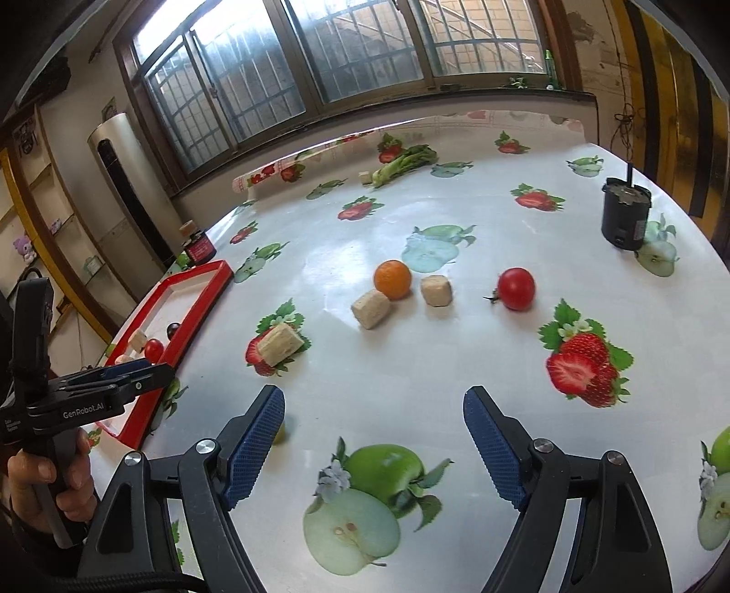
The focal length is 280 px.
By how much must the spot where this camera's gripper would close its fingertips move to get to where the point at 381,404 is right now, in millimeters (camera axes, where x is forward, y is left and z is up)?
(56, -5, -25)

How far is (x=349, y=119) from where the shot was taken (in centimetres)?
114.1

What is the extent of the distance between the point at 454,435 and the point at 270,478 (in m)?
0.129

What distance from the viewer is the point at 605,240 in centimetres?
22.3

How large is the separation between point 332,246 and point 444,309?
18.9 cm

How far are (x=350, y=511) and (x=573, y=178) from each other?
521 millimetres

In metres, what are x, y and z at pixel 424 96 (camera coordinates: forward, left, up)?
(0.967, -0.234, 0.978)

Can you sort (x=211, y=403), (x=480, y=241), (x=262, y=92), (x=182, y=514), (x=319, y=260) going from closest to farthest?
(x=182, y=514)
(x=211, y=403)
(x=480, y=241)
(x=319, y=260)
(x=262, y=92)

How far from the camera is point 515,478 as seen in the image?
6.4 cm

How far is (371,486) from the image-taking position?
0.147m

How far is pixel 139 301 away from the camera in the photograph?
5.414 ft

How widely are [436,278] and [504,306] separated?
2.43 inches

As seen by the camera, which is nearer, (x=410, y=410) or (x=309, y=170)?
(x=410, y=410)

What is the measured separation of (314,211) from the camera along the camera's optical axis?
475mm

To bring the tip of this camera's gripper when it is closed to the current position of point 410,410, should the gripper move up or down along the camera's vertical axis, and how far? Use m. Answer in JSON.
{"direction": "down", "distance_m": 0.026}

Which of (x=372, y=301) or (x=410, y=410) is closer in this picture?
(x=410, y=410)

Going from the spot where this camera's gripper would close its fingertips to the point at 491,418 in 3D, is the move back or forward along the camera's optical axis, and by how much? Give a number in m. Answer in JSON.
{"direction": "back", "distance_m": 0.042}

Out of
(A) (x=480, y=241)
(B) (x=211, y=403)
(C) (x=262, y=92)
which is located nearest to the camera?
(B) (x=211, y=403)

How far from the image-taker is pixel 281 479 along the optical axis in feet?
0.531

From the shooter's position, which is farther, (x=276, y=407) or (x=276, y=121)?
(x=276, y=121)

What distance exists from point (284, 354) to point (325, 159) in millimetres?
556

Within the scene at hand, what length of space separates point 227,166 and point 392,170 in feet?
5.112

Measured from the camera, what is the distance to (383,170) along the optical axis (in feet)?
1.524

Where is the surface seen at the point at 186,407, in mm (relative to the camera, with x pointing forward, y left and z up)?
(232, 191, -96)

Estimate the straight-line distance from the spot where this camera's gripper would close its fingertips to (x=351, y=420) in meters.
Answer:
0.066

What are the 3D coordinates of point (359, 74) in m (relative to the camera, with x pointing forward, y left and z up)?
(1.094, 0.068, 1.286)

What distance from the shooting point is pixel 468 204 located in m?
0.342
